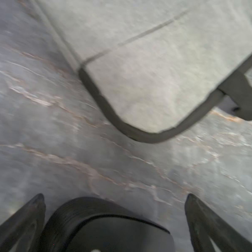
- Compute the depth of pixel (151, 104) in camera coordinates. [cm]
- 10 centimeters
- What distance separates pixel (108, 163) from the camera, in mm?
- 117 millimeters
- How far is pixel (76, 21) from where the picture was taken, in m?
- 0.09 meters
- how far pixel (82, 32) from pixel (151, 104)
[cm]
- 7 centimeters
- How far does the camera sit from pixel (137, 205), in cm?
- 12 centimeters
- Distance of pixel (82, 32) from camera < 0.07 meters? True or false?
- False
